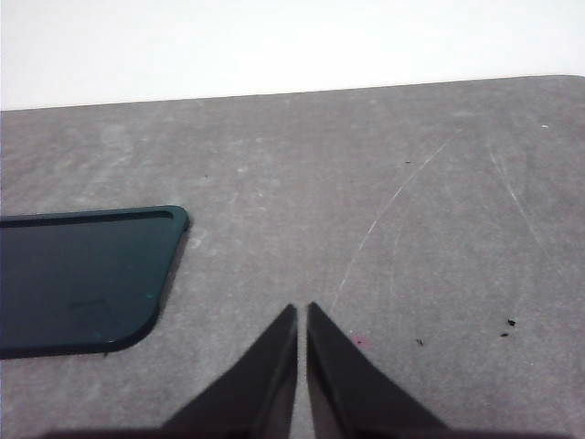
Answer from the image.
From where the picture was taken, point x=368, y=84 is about 676 millimeters away.
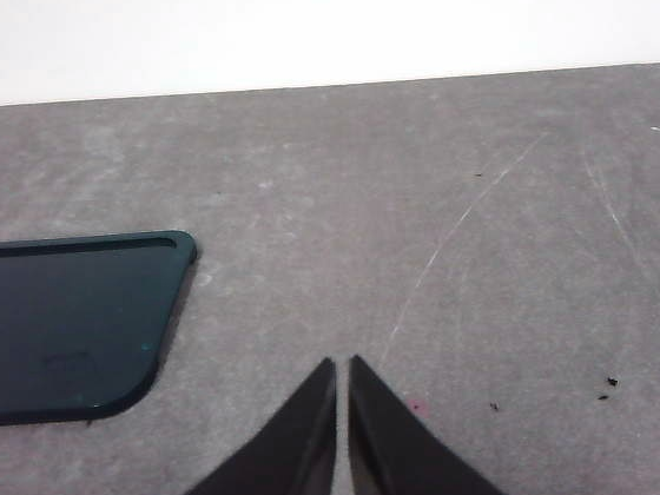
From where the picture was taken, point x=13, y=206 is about 451 millimeters away.
